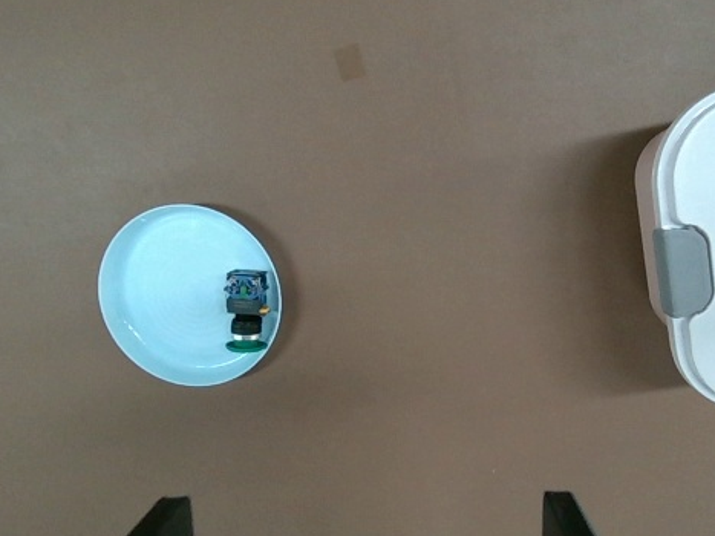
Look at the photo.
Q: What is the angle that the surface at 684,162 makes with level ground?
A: 2°.
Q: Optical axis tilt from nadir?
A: 14°.
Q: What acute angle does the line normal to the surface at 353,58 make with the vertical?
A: 0°.
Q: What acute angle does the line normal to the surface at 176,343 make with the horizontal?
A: 90°.
